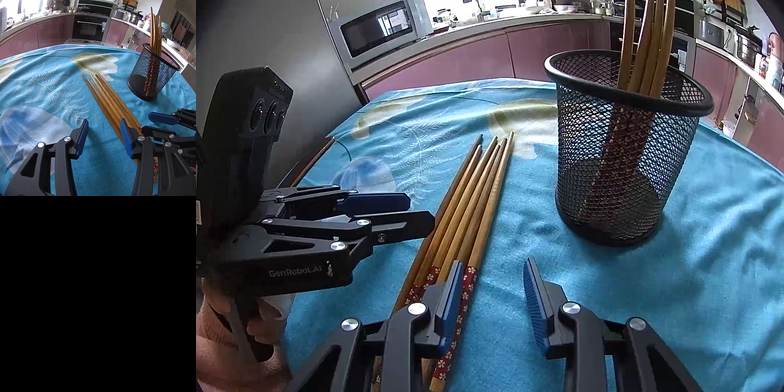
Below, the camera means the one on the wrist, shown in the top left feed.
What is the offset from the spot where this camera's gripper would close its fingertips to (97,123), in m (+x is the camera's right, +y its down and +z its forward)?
(-0.010, 0.003, 0.005)

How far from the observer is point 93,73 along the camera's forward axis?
202mm

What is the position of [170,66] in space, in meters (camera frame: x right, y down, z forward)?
(0.113, -0.050, 0.108)

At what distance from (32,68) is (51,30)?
1285 millimetres

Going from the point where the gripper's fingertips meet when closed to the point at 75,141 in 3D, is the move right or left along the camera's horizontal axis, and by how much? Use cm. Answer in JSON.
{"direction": "left", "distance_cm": 3.0}

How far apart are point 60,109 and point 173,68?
0.193 m

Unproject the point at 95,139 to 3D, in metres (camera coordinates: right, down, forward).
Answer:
(-0.004, 0.057, 0.120)

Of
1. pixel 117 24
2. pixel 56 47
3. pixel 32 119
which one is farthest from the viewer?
pixel 117 24

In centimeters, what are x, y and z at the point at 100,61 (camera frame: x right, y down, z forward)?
(0.5, -9.8, 23.7)

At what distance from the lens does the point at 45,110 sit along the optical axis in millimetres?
128

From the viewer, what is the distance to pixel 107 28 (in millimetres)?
1699

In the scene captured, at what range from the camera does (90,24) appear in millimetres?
1628

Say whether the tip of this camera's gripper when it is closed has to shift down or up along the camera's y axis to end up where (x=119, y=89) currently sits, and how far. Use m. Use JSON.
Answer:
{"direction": "up", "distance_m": 0.052}

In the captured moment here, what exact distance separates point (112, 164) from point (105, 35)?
2.392m

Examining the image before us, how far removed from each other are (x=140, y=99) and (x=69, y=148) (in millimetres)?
166

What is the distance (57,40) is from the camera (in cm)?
126.6

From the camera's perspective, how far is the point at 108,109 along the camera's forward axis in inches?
5.89

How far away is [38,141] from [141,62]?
0.214 m

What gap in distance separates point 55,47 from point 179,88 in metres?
0.463

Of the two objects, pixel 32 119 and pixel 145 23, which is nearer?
pixel 32 119

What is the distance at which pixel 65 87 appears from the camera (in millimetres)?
163

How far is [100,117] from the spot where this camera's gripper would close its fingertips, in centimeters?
1.2

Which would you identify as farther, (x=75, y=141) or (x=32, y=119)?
(x=32, y=119)

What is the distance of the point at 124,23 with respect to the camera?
60.87 inches

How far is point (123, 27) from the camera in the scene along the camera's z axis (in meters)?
1.664

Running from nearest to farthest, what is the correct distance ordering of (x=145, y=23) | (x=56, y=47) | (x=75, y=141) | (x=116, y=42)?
1. (x=75, y=141)
2. (x=56, y=47)
3. (x=145, y=23)
4. (x=116, y=42)
